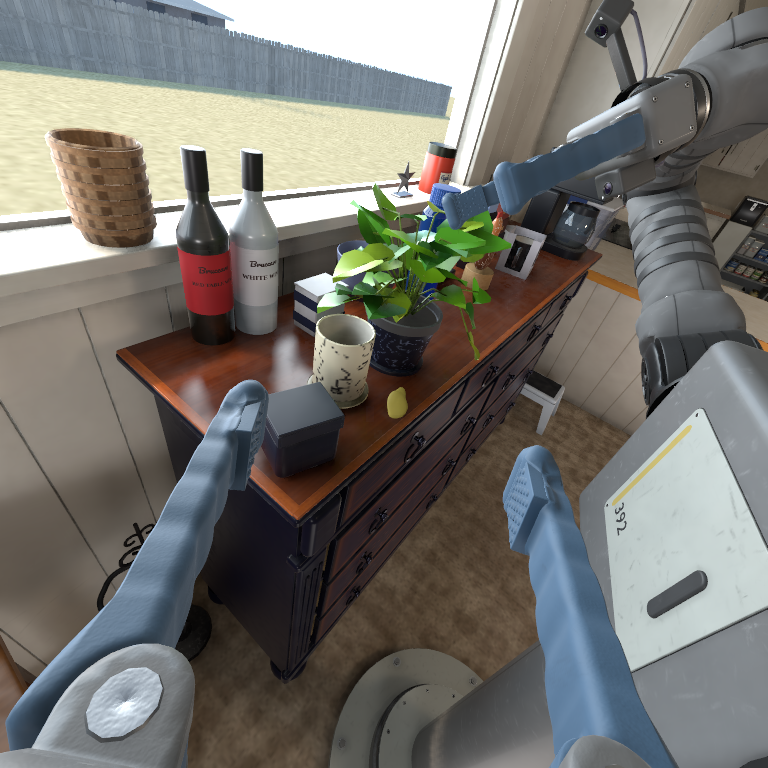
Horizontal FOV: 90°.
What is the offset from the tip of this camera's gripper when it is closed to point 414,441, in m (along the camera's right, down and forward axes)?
(0.057, 0.085, 0.574)

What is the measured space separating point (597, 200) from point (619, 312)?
775 millimetres

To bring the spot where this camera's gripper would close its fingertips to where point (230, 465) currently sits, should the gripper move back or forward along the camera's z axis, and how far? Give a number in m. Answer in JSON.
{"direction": "back", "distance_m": 0.050}

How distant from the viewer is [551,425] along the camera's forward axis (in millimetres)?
2281

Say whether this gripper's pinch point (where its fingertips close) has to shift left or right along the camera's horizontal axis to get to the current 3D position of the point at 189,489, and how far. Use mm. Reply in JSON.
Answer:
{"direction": "left", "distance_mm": 55}

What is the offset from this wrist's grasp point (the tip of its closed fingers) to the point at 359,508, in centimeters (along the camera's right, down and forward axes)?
(-4.7, 20.0, 52.3)

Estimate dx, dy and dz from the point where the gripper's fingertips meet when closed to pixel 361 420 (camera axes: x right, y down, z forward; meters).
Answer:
(-0.037, 0.028, 0.409)

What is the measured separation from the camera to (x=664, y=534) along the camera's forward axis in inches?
12.71

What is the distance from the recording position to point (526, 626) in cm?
137.9

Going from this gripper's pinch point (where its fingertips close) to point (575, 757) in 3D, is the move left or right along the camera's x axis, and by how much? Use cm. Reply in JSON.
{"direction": "right", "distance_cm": 2.8}

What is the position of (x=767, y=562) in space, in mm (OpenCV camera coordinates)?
(228, 106, 226)

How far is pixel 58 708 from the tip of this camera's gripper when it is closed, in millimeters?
132

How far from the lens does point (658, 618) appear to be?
0.959 feet

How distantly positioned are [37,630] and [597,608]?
128.0 cm

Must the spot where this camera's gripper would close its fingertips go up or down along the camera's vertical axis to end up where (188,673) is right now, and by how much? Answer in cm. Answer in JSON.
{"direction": "down", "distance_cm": 1.8}

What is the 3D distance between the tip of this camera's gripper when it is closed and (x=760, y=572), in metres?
0.244

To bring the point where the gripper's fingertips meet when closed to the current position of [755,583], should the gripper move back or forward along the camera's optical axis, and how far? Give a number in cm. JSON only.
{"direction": "forward", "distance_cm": 5.4}

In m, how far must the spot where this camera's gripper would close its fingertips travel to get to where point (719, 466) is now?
0.284

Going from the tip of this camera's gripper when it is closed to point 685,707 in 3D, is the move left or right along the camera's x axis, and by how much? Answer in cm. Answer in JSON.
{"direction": "right", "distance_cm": 18.9}

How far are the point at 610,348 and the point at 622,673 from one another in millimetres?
2283
